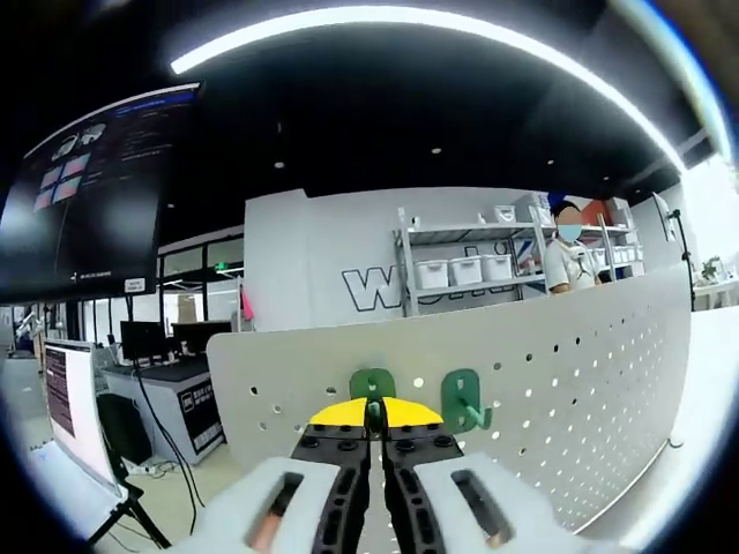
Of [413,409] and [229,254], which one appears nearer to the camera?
[413,409]

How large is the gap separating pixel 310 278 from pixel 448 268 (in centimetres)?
145.6

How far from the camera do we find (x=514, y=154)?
7.245 feet

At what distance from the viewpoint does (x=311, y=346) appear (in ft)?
0.45

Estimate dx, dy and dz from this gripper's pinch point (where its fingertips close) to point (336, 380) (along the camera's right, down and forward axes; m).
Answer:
(-0.018, 0.006, 0.010)

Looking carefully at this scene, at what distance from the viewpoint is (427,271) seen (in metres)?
2.08

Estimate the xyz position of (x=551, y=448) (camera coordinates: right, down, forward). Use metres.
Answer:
(0.145, 0.132, 0.123)

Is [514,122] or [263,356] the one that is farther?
[514,122]

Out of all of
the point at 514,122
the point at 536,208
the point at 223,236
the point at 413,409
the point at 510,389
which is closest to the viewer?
the point at 413,409

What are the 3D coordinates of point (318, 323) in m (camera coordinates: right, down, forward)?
(-0.572, 0.418, 2.557)

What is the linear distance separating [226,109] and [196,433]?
105.00 inches

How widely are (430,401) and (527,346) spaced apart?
0.240 ft

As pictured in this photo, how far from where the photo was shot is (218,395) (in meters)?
0.14

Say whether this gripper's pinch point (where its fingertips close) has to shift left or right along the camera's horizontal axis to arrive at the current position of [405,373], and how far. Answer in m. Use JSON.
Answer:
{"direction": "right", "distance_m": 0.022}

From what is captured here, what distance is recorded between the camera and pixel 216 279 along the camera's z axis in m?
3.08

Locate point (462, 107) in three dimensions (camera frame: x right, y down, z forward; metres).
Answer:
(0.821, -1.597, 1.671)

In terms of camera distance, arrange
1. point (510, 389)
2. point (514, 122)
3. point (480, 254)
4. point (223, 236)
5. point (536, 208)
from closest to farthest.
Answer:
point (510, 389)
point (514, 122)
point (536, 208)
point (480, 254)
point (223, 236)

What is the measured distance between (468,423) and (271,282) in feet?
8.64

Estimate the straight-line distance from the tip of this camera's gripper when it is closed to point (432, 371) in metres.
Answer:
0.04

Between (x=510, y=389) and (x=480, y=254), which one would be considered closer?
(x=510, y=389)

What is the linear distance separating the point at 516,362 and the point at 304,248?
2648 mm

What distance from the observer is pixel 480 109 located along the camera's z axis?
1656 millimetres

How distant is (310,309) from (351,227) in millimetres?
1033

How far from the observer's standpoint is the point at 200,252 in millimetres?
3120

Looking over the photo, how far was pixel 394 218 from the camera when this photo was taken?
277.6 cm

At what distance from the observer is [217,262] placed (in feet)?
10.16

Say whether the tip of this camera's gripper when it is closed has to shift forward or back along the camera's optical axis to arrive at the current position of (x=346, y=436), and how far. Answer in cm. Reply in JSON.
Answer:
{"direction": "back", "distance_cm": 5.2}
